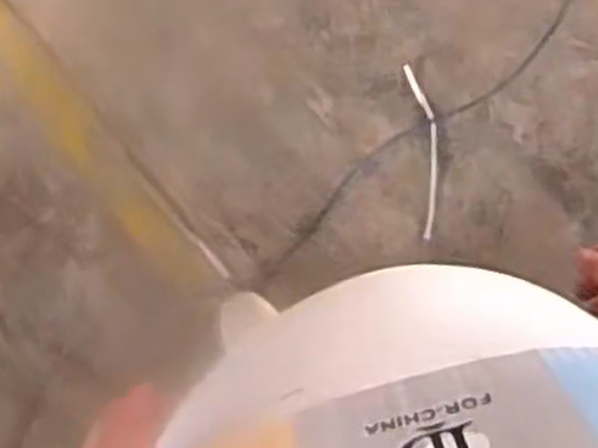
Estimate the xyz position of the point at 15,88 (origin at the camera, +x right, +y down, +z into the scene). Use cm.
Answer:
(-50.6, -24.8, 173.7)

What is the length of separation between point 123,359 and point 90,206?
27.4cm

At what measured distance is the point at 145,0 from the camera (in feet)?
5.505

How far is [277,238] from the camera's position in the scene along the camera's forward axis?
1594 mm

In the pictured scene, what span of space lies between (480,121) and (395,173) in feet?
0.584

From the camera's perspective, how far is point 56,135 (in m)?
1.714

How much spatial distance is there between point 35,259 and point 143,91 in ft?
1.138

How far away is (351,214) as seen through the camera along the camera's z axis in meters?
1.595

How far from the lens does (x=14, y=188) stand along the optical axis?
1716 mm

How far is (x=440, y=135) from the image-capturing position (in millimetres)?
1607

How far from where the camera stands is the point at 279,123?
1.629 metres

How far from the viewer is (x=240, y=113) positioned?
5.279 ft

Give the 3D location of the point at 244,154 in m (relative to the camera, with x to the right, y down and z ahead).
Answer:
(-0.091, -0.121, 1.607)

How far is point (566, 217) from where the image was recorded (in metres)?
1.545

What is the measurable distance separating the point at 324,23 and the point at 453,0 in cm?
23.8

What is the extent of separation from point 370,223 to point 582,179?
1.242 feet

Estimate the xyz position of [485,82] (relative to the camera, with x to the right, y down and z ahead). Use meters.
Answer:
(0.331, -0.252, 1.605)

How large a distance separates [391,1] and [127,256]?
649 mm
